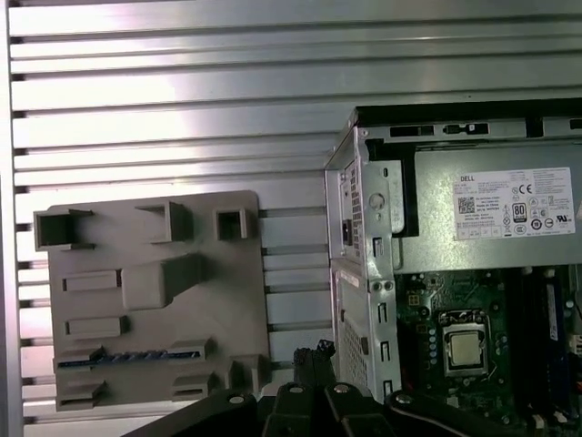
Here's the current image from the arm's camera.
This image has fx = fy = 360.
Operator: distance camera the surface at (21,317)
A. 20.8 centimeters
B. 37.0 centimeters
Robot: B
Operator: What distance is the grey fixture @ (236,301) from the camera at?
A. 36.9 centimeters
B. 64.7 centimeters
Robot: A
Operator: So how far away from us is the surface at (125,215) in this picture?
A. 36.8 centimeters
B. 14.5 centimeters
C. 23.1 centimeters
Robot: A
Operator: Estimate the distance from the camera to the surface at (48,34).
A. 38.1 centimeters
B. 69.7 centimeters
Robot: A
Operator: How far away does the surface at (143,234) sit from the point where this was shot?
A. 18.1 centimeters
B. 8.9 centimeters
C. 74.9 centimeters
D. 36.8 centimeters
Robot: D
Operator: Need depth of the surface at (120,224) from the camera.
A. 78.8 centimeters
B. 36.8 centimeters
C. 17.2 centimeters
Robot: B
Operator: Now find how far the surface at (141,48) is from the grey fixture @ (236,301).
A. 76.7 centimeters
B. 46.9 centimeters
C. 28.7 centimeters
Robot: C
